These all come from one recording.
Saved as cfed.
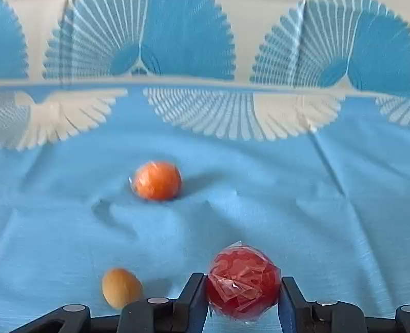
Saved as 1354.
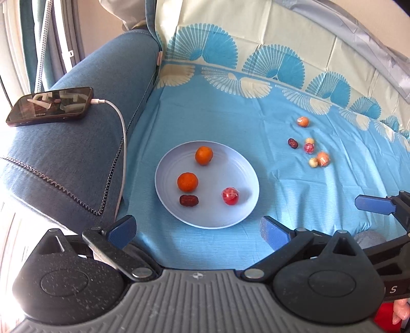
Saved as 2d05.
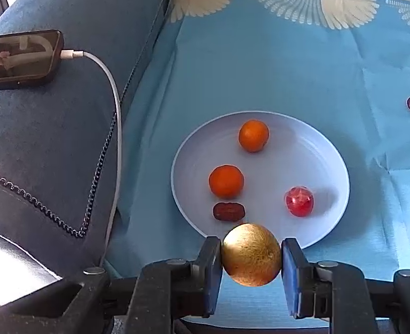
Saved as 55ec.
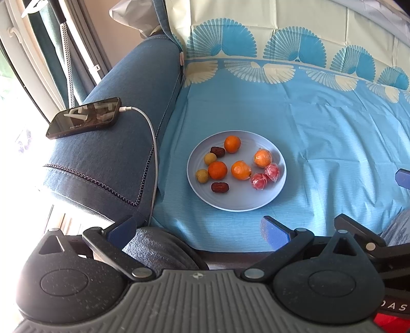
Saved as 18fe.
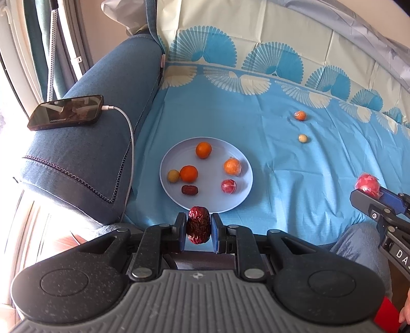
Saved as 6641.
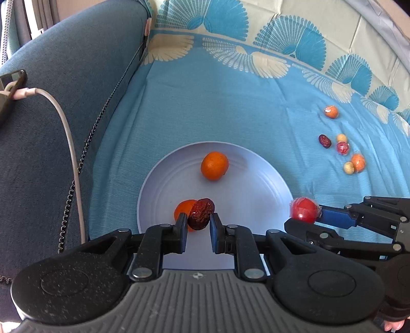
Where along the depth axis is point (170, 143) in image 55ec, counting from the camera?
Looks like 44.7 cm.
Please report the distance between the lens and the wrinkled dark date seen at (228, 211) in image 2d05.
Roughly 39.1 cm.
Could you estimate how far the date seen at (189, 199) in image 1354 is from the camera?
About 33.3 cm from the camera.
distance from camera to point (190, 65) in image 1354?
Somewhere near 63.1 cm.
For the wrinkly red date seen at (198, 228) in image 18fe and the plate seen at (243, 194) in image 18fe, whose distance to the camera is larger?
The plate is deeper.
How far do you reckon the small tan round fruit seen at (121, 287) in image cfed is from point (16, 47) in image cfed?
Straight line: 43.5 cm.
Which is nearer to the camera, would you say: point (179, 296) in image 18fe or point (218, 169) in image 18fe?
That's point (179, 296) in image 18fe.
